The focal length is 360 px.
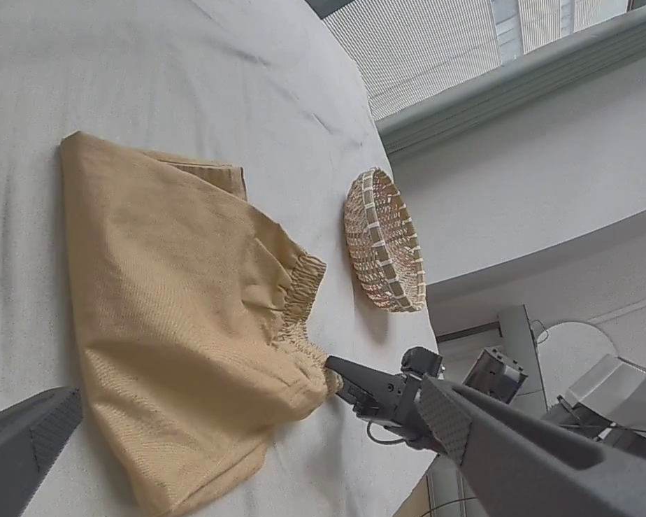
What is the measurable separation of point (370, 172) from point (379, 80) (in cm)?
123.3

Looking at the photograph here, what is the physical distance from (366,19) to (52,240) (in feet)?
4.907

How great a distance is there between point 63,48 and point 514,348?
237.2 centimetres

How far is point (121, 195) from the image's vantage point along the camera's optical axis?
0.680 ft

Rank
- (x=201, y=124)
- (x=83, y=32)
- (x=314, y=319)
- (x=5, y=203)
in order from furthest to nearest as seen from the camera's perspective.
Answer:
(x=314, y=319), (x=201, y=124), (x=83, y=32), (x=5, y=203)

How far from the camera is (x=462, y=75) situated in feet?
5.619

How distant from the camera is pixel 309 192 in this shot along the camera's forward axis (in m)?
0.565

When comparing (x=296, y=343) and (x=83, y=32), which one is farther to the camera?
(x=296, y=343)

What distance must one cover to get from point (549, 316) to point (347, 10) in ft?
7.058

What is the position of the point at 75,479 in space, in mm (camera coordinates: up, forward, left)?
(-139, 168, 138)

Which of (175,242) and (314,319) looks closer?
(175,242)

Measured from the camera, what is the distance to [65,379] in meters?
0.179

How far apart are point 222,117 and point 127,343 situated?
303 millimetres

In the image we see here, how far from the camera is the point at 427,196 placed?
2.057 metres

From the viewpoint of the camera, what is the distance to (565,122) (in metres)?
1.748

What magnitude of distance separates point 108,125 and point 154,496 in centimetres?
27.1

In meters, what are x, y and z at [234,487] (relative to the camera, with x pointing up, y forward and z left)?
(-0.199, 0.281, 0.067)

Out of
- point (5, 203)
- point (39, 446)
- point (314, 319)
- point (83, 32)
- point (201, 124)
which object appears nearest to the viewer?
point (39, 446)

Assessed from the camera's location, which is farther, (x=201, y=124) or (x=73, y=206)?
(x=201, y=124)

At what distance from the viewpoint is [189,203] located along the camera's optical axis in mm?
266

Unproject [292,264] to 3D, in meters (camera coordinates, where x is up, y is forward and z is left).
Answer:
(-0.006, 0.357, 0.029)

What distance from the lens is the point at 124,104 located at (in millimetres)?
265

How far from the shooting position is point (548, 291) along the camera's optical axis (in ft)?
7.289
